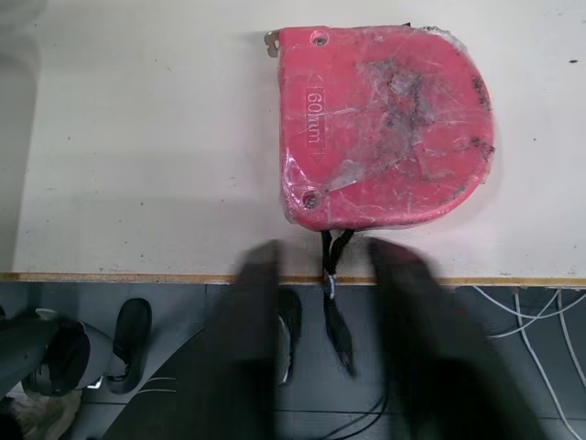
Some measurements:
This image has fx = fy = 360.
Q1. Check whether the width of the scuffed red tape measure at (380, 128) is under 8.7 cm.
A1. Yes

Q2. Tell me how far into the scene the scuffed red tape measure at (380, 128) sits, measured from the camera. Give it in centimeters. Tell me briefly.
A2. The scuffed red tape measure at (380, 128) is at a depth of 9.7 cm.

